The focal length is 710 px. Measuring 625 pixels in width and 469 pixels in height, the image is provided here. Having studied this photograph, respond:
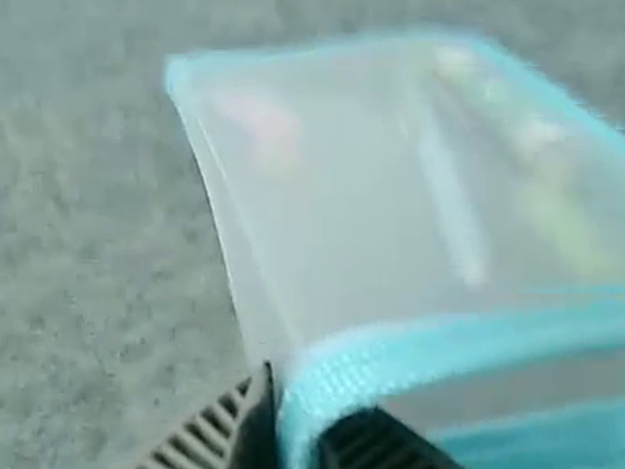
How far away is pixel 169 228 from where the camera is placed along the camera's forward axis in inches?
9.89

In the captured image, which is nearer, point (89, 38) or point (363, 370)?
point (363, 370)

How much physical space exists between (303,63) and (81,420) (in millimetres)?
150

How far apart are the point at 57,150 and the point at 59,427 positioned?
0.350ft

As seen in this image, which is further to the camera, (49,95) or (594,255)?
(49,95)

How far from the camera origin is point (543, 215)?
0.692 feet

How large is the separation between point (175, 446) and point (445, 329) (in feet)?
0.15

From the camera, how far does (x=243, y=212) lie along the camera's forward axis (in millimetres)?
226

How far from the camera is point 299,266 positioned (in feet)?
0.67

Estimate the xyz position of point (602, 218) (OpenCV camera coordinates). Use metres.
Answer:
(0.086, -0.005, 0.207)

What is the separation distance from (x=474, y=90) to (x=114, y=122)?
0.443ft

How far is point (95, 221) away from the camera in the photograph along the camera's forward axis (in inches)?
10.08

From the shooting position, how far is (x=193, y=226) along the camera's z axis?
0.25m

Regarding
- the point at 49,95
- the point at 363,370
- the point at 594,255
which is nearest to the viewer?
the point at 363,370

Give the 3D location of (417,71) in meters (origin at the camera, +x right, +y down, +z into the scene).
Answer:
(0.038, -0.059, 0.261)

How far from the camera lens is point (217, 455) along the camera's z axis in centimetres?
10.0

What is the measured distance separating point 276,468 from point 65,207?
0.17m

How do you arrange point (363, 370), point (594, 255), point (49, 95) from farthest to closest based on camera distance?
point (49, 95)
point (594, 255)
point (363, 370)

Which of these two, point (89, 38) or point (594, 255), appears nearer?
point (594, 255)

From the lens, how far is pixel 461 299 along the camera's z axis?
0.19m

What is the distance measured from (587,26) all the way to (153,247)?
18.9cm

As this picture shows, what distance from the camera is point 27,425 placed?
0.724 ft

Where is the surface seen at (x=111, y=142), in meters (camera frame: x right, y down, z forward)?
(-0.075, -0.034, 0.274)
